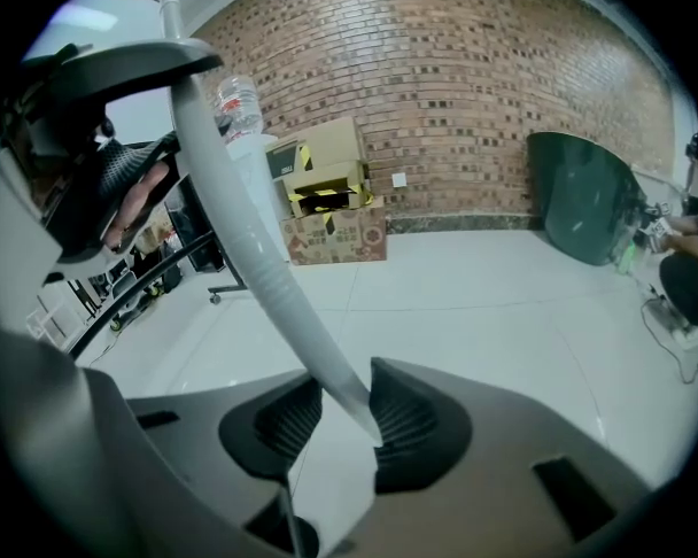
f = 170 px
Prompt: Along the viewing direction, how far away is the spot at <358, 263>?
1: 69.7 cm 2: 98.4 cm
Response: 2: 98.4 cm

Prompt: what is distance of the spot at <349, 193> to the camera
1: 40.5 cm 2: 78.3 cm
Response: 2: 78.3 cm

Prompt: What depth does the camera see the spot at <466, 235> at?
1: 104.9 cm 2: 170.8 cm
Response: 1: 104.9 cm

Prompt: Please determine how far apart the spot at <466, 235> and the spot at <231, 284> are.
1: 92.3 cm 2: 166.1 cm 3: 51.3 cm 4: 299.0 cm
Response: 2: 166.1 cm

